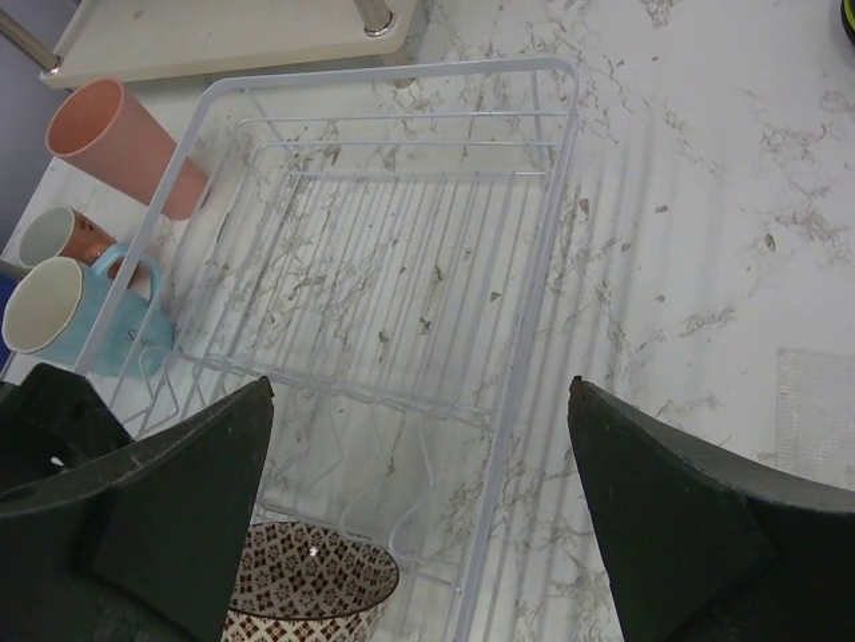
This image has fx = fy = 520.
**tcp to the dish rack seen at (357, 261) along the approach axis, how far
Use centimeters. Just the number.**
25.8

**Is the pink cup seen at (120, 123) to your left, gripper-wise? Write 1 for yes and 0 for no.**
1

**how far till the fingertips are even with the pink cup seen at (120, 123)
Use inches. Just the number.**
13.3

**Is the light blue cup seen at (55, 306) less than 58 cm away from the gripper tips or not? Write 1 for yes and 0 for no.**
1

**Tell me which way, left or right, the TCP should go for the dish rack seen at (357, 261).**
left

